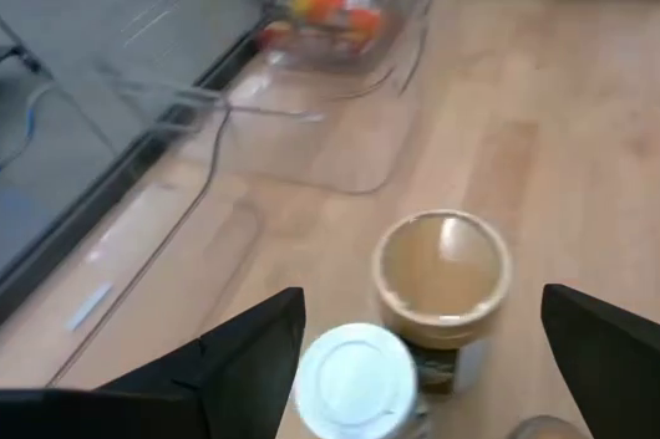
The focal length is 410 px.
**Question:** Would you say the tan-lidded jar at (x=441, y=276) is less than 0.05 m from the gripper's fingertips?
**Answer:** no

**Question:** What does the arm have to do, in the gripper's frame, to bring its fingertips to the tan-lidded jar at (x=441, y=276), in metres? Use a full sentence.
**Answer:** Move the gripper 0.015 m to the right, 0.025 m down and 0.062 m forward.

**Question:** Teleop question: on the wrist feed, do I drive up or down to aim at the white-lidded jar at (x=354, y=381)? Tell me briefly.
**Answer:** Down, in the camera frame.

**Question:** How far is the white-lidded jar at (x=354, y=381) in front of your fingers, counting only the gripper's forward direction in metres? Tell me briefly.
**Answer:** Around 0.019 m forward.

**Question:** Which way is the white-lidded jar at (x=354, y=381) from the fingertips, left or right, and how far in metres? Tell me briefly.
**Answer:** For the white-lidded jar at (x=354, y=381): 0.020 m to the left.

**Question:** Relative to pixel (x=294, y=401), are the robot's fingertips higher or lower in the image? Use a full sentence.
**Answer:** The robot's fingertips are higher in the image.

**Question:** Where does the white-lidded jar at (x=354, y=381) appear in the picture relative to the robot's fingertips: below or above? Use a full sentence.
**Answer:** The white-lidded jar at (x=354, y=381) appears below the robot's fingertips in the picture.

